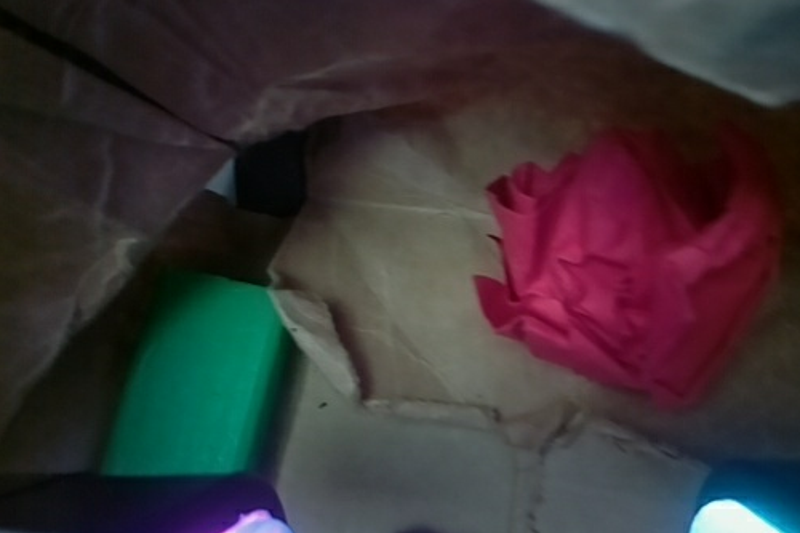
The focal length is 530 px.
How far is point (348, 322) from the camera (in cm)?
11.4
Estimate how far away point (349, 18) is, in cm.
7.5
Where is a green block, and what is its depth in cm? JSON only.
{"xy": [200, 373], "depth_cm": 11.0}
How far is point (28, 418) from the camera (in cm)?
9.4
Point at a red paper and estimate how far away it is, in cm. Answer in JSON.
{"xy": [632, 263], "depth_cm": 8.3}
